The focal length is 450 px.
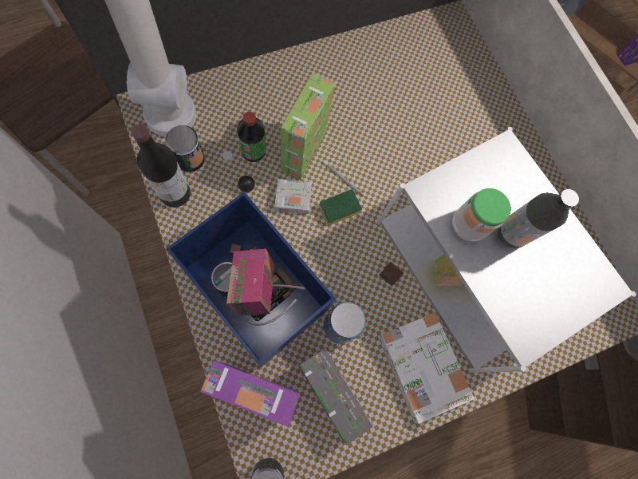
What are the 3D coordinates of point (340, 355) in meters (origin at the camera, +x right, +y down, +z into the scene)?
(0.051, 0.270, 1.053)

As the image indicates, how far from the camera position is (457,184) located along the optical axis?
0.946 metres

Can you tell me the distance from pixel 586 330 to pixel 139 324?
1562 mm

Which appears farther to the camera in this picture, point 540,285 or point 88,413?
point 88,413

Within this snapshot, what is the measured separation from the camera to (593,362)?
1766mm

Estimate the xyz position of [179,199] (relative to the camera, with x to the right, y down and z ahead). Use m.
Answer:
(-0.336, -0.095, 1.095)

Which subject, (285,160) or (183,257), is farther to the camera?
(285,160)

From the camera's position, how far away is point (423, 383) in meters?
1.020

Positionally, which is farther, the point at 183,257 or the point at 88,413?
the point at 88,413

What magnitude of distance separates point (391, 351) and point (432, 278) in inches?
8.25

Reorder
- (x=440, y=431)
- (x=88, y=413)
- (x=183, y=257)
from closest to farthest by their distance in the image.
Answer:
1. (x=183, y=257)
2. (x=88, y=413)
3. (x=440, y=431)

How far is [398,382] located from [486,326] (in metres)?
0.251

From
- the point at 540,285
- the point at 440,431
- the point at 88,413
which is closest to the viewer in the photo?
the point at 540,285

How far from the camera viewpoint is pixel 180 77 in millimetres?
1056

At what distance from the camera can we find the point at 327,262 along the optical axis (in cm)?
111.5

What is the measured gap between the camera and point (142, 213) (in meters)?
2.092

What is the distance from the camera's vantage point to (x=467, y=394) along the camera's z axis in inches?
40.19

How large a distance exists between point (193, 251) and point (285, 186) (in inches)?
10.95

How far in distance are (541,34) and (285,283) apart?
894mm

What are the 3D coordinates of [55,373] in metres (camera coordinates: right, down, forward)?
(-0.583, 0.296, 1.002)

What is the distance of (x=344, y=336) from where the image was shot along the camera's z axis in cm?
94.4

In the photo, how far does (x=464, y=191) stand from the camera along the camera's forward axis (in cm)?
94.2

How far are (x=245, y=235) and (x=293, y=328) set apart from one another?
0.256 meters
